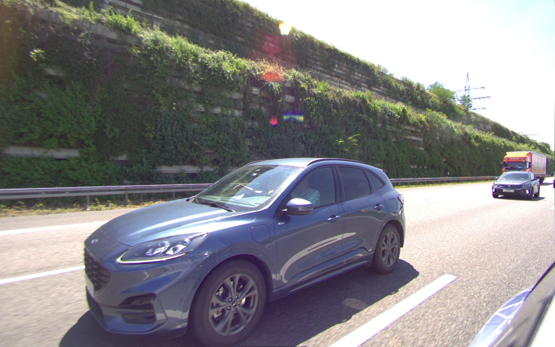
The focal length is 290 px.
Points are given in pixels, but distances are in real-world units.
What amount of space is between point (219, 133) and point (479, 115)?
84972 millimetres

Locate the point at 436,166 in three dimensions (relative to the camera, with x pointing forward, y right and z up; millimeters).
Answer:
(40063, 22692, 461)

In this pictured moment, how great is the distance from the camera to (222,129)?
58.6 ft

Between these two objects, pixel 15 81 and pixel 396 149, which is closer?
pixel 15 81

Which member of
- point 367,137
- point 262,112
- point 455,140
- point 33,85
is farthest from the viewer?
point 455,140

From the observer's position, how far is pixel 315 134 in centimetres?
2357

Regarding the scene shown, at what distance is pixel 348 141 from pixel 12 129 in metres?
23.0

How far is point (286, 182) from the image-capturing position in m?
4.04

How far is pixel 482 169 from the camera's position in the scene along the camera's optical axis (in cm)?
5328

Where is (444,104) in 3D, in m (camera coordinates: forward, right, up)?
(59.05, 35.03, 13.03)

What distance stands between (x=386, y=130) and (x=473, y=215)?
2387 cm

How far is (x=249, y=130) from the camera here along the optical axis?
19496 mm

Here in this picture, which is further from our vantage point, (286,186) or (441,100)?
(441,100)

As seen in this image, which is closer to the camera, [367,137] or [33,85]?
[33,85]

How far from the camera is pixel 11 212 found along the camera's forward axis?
9606 mm

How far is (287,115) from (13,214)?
1694 cm

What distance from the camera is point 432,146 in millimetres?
39503

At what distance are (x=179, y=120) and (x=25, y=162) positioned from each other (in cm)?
707

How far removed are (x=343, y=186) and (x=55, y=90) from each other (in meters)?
14.5

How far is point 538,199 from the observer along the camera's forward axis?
595 inches

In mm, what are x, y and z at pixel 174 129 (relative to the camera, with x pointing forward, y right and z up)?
(15860, -5484, 2164)

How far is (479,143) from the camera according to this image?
53.4 meters

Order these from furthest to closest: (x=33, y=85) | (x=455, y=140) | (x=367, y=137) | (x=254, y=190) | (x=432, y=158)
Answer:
(x=455, y=140) > (x=432, y=158) > (x=367, y=137) > (x=33, y=85) > (x=254, y=190)
